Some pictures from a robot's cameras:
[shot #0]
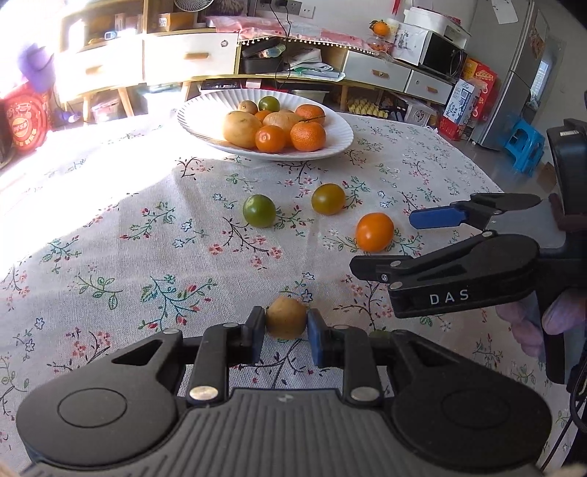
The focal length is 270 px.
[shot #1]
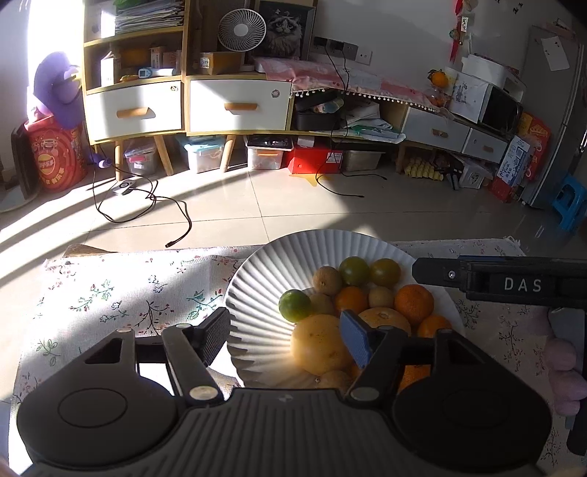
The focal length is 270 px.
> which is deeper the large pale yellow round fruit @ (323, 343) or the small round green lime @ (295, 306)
The small round green lime
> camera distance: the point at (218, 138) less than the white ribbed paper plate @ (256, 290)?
No
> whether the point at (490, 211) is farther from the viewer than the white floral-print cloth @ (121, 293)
Yes
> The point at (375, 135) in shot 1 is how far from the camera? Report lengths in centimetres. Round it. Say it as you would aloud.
One hundred one centimetres
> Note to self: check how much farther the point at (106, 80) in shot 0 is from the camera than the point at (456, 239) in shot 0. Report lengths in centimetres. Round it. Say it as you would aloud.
Forty-eight centimetres
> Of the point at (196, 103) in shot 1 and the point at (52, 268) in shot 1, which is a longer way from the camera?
The point at (196, 103) in shot 1
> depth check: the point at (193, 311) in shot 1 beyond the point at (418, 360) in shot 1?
Yes
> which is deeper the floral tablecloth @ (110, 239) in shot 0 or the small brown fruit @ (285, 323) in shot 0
The floral tablecloth
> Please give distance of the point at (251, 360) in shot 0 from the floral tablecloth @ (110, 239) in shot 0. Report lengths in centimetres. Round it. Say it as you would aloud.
Fifteen centimetres
